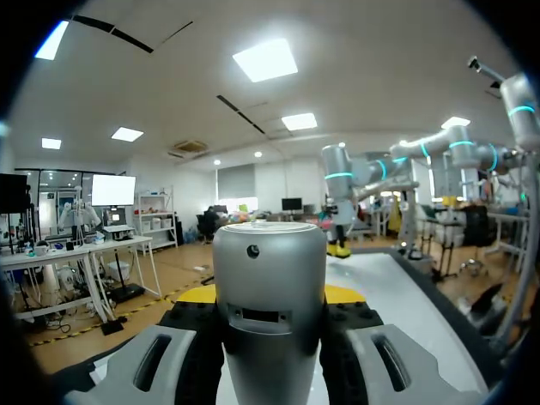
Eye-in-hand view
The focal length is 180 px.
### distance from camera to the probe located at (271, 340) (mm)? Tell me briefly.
The probe located at (271, 340) has a depth from the camera of 62 mm.

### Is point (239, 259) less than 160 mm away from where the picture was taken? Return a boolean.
true

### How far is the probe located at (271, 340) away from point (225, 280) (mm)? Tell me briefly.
A string stretched from the probe located at (271, 340) to point (225, 280) would measure 34 mm.

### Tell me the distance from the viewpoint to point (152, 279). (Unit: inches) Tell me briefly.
The z-distance from the camera to point (152, 279) is 85.3 in.

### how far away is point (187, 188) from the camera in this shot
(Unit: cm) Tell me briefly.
The camera sees point (187, 188) at a depth of 531.5 cm.

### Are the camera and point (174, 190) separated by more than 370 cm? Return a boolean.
true

